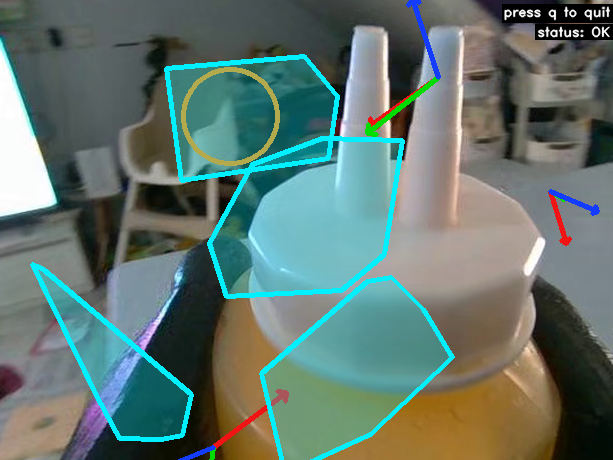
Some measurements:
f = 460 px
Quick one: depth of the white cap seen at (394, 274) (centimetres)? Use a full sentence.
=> The white cap seen at (394, 274) has a depth from the camera of 5.9 cm.
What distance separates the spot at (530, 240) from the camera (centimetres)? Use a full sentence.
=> The camera sees the spot at (530, 240) at a depth of 6.5 cm.
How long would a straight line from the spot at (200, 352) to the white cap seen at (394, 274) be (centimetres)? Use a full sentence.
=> The segment joining the spot at (200, 352) and the white cap seen at (394, 274) has a length of 2.7 cm.
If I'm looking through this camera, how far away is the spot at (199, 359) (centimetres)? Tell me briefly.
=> The spot at (199, 359) is at a depth of 5.9 cm.
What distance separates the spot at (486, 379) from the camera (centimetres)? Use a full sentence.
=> Relative to the camera, the spot at (486, 379) sits at a depth of 5.9 cm.
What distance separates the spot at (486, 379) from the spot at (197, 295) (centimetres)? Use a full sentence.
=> The distance from the spot at (486, 379) to the spot at (197, 295) is 4.2 cm.
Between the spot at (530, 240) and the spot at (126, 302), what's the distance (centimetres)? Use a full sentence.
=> The Euclidean distance from the spot at (530, 240) to the spot at (126, 302) measures 40.5 cm.
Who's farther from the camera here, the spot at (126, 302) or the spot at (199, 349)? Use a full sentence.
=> Of the spot at (126, 302) and the spot at (199, 349), the more remote from the camera is the spot at (126, 302).
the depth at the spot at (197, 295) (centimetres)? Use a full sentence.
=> From where the picture was taken, the spot at (197, 295) is about 6.8 cm away.
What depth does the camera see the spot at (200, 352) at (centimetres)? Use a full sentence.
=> Relative to the camera, the spot at (200, 352) sits at a depth of 6.0 cm.
